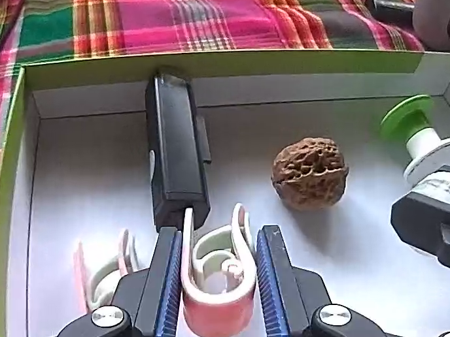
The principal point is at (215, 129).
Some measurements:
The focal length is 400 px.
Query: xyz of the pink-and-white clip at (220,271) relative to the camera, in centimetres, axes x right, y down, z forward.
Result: (0.1, 4.2, 12.0)
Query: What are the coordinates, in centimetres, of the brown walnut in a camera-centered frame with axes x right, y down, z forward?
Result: (3.5, 1.4, 15.0)
